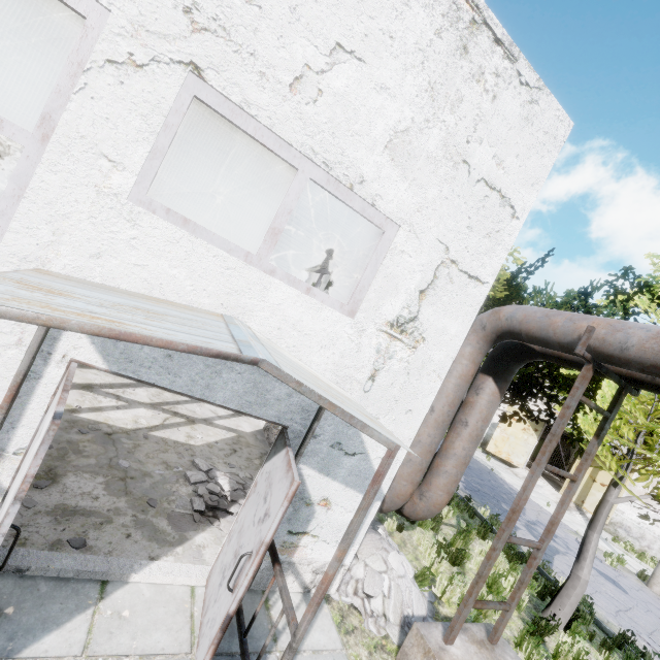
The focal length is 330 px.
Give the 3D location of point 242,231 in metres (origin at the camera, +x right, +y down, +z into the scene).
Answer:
(-5.44, -6.15, 20.59)

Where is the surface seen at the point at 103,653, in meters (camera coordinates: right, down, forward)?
(-2.11, 3.02, 3.08)

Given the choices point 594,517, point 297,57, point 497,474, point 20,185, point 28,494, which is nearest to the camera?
point 20,185

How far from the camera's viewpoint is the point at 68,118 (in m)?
2.78

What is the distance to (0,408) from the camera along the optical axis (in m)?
2.91

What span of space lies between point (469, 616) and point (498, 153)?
7.92 m

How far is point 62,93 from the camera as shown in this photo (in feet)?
9.05

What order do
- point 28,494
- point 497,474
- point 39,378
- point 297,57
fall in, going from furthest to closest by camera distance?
point 497,474 → point 28,494 → point 297,57 → point 39,378

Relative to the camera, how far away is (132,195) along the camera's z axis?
122 inches

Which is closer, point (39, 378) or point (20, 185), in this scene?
point (20, 185)

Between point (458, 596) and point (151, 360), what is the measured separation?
22.2 feet

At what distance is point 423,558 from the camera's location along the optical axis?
7.26 meters

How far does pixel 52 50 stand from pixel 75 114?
10261mm

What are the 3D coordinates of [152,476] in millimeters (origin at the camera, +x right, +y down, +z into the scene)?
(-2952, 2439, 5477)

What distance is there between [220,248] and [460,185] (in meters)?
3.22

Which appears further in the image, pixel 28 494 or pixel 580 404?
pixel 580 404

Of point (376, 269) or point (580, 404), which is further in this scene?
point (580, 404)

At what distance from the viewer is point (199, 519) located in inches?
198

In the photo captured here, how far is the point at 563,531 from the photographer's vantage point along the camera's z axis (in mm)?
15016

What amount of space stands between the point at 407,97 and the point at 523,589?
269 inches

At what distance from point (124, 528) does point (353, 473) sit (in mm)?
3096

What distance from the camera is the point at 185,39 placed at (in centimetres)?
297

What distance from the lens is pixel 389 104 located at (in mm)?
3805
